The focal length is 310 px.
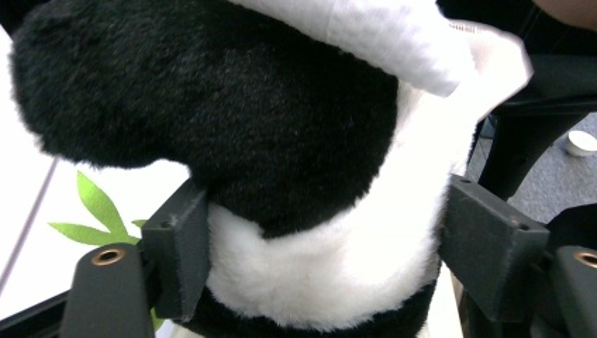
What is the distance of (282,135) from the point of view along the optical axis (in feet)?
0.289

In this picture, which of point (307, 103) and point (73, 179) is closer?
point (307, 103)

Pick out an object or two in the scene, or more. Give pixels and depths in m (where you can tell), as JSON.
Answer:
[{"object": "wipe", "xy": [394, 42]}, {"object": "green leaf", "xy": [97, 204]}, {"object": "panda", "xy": [233, 120], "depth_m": 0.086}]

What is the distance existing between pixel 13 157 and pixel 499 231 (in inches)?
13.16

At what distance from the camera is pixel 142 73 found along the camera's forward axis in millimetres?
82

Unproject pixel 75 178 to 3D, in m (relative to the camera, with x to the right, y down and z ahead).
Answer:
(-0.217, 0.009, 0.295)

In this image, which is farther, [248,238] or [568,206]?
[568,206]

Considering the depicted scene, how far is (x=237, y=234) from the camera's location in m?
0.081

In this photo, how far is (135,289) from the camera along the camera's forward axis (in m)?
0.055

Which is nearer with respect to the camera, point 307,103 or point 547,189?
point 307,103

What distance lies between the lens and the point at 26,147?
26.5 centimetres

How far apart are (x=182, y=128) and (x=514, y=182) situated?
53.3 cm

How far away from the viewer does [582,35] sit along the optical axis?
389 millimetres

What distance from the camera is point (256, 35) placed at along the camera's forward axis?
0.087 m

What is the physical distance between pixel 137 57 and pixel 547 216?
135.4cm

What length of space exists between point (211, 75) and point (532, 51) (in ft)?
1.552

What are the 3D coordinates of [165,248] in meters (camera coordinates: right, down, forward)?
(-0.029, 0.017, 0.067)

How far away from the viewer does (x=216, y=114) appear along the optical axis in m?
0.085
